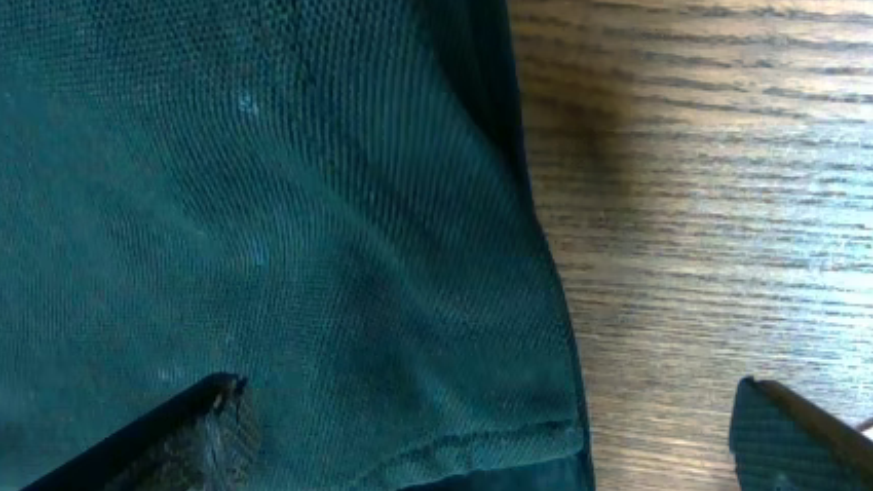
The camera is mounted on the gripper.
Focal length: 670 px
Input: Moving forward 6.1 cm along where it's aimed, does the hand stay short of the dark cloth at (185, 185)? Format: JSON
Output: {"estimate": false}
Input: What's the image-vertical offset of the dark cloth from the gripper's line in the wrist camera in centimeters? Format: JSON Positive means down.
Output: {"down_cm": -2.0}
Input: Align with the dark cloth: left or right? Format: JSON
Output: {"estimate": "left"}
